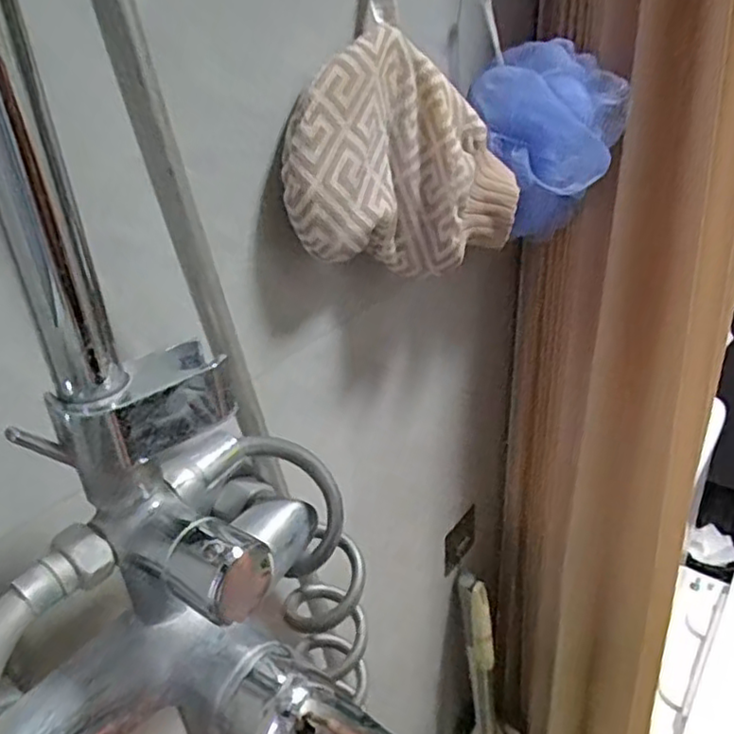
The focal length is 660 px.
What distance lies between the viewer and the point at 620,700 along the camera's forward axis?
907mm

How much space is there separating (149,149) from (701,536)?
1.526 meters

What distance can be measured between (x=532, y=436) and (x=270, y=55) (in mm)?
589

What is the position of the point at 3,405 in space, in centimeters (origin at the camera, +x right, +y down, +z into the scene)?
(-14.7, 1.6, 27.0)

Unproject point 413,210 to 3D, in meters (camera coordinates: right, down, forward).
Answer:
(0.029, -0.096, 0.406)

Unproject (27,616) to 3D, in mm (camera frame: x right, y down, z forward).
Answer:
(-122, 89, 238)

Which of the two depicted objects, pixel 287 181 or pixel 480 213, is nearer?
pixel 287 181

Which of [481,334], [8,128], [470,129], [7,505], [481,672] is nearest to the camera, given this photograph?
[8,128]

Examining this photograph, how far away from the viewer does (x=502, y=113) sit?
43.2 centimetres

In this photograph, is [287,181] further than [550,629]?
No

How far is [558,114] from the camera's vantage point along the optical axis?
1.400 feet

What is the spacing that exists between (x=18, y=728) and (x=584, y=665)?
2.761ft

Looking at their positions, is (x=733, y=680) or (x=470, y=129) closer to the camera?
(x=470, y=129)

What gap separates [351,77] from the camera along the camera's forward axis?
0.347 meters

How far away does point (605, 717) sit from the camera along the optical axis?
91.0 cm

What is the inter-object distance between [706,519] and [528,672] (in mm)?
755

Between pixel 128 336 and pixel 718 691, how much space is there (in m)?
0.980

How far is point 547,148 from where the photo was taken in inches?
17.23

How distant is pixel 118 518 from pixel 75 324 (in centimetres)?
8.0

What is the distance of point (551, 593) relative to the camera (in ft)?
2.967

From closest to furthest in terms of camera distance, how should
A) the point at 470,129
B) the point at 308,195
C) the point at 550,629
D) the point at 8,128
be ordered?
the point at 8,128 < the point at 308,195 < the point at 470,129 < the point at 550,629

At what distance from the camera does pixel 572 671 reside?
917 millimetres

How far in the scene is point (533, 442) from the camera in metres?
0.819
